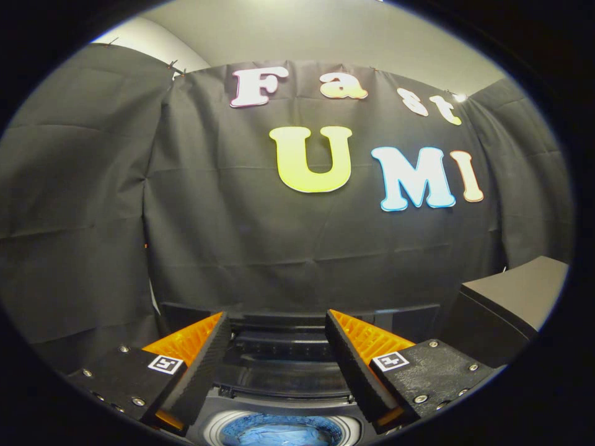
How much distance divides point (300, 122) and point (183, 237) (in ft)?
2.205

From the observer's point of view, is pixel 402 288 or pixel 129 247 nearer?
pixel 129 247

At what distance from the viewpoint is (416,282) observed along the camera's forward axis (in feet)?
2.280

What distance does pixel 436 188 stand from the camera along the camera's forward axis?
2.305ft

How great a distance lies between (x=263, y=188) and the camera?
690 millimetres

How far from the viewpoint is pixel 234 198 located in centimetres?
66.3

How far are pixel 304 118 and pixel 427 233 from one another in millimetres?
729

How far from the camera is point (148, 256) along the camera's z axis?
20.91 inches

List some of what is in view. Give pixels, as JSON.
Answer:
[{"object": "dark washing machine", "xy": [281, 371]}, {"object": "raised lid", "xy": [287, 347]}, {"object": "dark boxy block", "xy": [511, 304]}]

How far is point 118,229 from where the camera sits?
0.430 metres

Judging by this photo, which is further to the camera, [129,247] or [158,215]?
[158,215]

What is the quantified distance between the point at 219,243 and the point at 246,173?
293 millimetres

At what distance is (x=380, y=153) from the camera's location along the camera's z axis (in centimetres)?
73.2

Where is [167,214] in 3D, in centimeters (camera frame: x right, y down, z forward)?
(-42.6, -3.6, 57.2)

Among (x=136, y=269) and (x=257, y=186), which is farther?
(x=257, y=186)

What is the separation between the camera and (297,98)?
0.738 metres

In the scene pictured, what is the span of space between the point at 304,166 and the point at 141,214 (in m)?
0.603

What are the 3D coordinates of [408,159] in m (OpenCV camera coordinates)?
(0.470, -0.307, 0.722)
